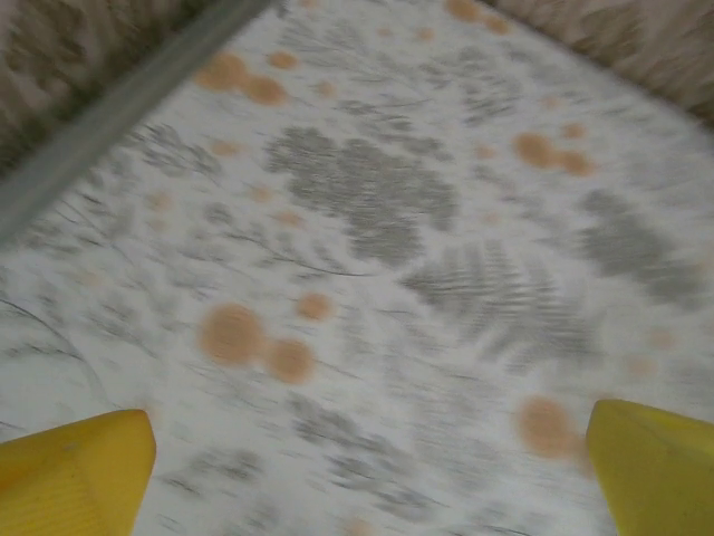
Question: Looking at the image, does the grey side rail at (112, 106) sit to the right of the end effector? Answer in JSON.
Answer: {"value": false}

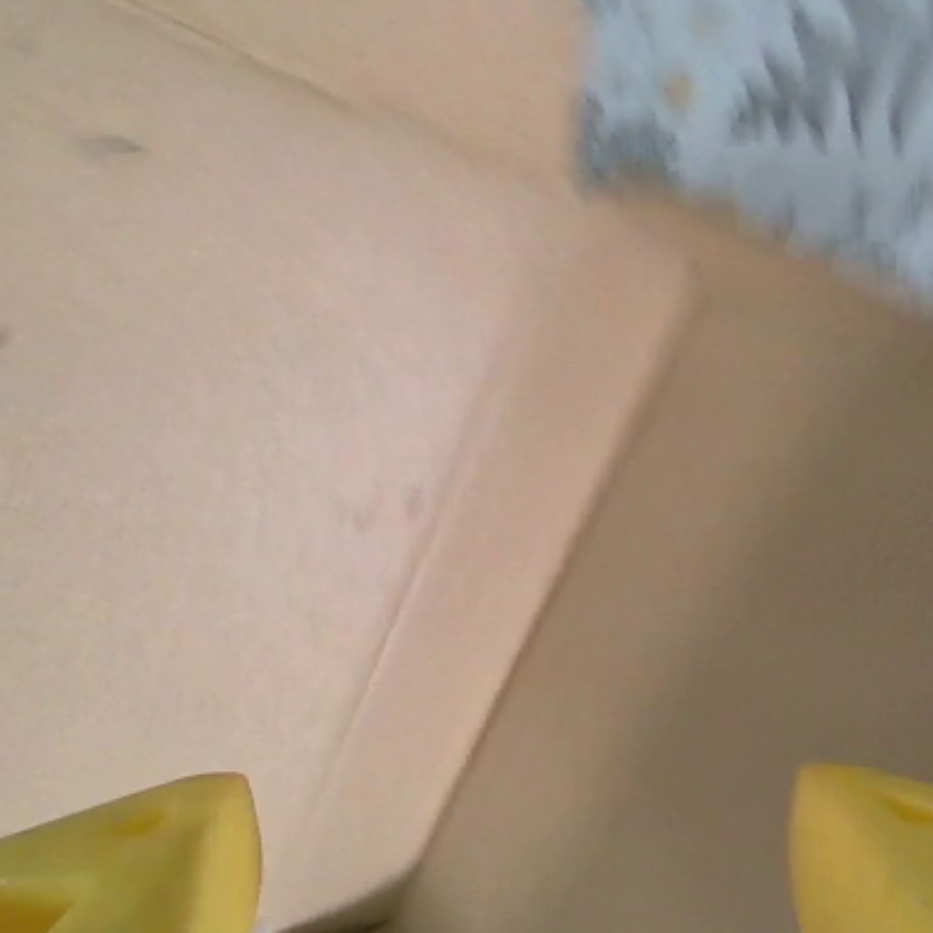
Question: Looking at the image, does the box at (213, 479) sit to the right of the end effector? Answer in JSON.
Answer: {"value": false}

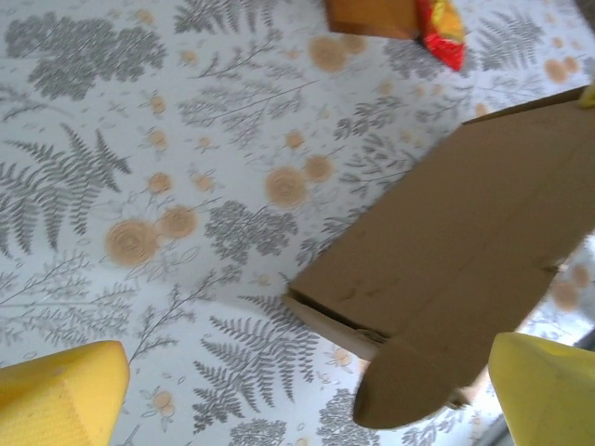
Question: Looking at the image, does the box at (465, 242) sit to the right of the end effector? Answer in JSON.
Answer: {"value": true}

